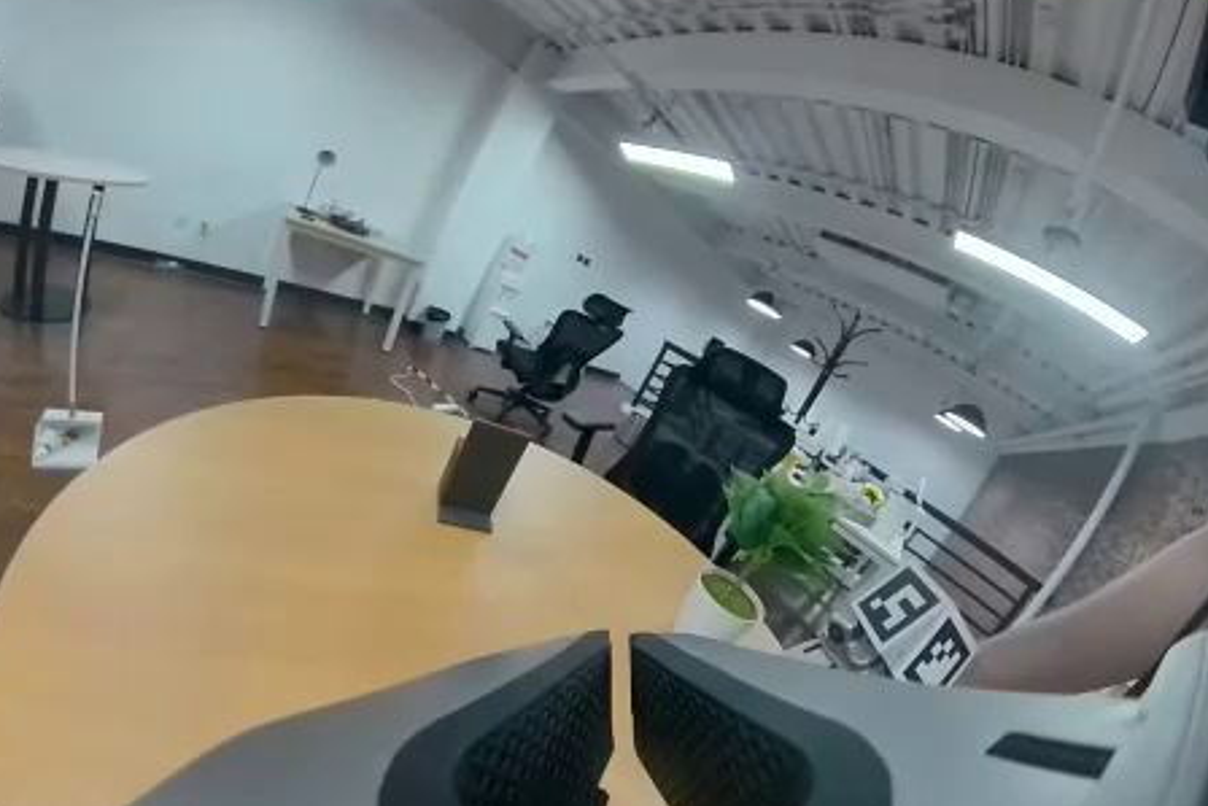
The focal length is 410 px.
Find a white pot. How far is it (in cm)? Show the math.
Location: (699, 613)
Edge pixels: (687, 593), (750, 625)
Size in pixels = √((750 − 687)² + (625 − 593)²) = 71 px
True size ≈ 9.5 cm
Depth = focal length × true size / size in pixels = 410 × 9.5 / 71 = 54.9 cm
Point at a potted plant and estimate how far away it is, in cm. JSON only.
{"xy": [777, 518], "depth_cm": 49.5}
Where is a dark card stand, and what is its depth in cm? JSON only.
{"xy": [484, 459], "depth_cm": 54.1}
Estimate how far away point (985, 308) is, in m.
3.000
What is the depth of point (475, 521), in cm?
57.1
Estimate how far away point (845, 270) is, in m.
4.070
